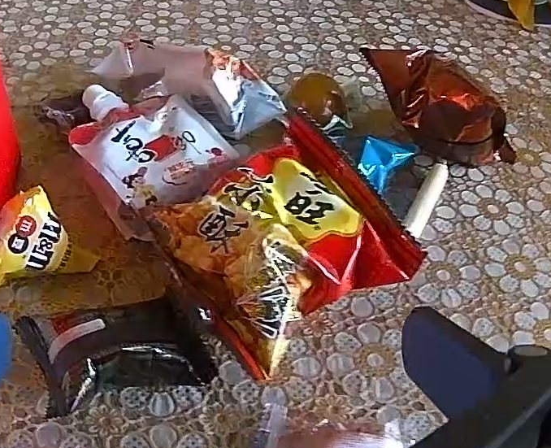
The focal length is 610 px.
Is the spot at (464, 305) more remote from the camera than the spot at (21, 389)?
yes

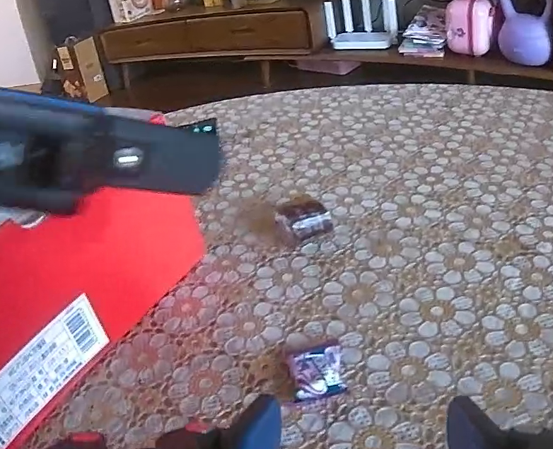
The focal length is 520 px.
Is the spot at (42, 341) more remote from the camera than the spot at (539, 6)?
no

